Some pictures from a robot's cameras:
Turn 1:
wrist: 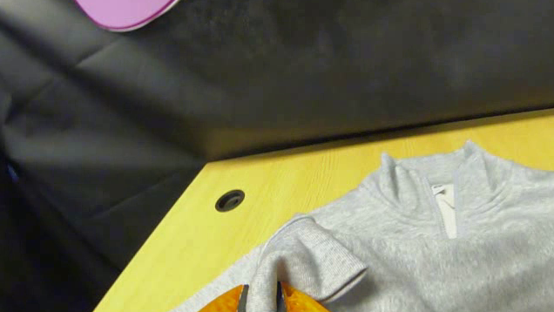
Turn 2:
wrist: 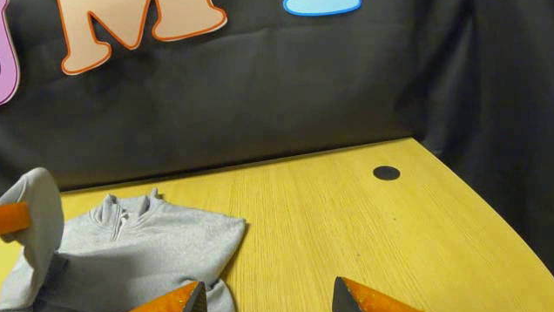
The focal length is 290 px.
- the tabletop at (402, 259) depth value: 34 centimeters
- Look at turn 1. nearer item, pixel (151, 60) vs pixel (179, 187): pixel (151, 60)
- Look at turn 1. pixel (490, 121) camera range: 35 centimeters
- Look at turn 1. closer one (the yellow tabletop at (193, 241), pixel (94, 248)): the yellow tabletop at (193, 241)
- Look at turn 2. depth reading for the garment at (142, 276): 32 centimeters
